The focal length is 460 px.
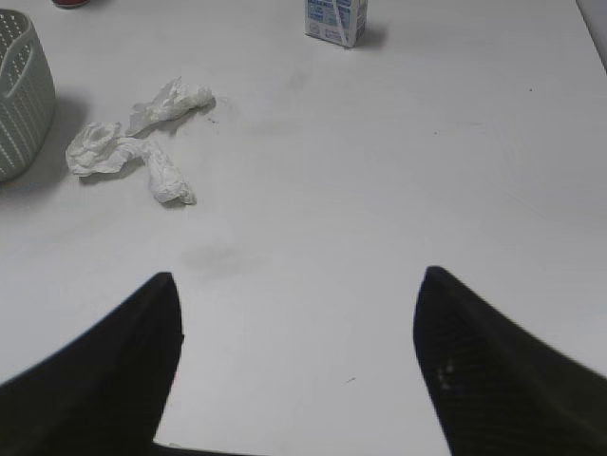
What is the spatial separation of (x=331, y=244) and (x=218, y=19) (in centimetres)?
33.8

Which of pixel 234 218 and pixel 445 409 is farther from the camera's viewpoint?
pixel 234 218

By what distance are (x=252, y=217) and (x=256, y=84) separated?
0.553 feet

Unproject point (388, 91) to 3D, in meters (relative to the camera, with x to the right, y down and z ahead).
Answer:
(0.087, -0.139, 0.472)

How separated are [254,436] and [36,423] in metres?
0.268

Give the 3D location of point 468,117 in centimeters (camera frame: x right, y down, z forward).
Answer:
(15.9, -10.7, 44.8)

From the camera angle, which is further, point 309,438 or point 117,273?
point 117,273

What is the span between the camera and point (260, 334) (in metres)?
0.344

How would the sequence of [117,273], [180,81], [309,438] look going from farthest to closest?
[180,81] > [117,273] > [309,438]

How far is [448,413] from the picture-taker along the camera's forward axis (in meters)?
0.103

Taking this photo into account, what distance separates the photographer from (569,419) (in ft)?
0.204

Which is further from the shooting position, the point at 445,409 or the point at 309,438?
the point at 309,438

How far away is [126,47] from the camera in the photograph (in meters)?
0.532

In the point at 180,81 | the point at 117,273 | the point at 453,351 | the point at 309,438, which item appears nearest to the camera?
the point at 453,351

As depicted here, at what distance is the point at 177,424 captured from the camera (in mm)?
315

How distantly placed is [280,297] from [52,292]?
179 mm

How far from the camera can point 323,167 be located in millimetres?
424

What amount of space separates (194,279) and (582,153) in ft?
1.168

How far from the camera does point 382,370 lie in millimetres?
326

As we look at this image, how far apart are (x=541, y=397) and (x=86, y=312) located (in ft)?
1.163

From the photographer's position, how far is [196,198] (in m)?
0.412

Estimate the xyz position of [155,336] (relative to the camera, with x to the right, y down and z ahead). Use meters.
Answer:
(-0.032, 0.023, 0.102)

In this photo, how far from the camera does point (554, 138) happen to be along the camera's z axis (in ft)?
1.407
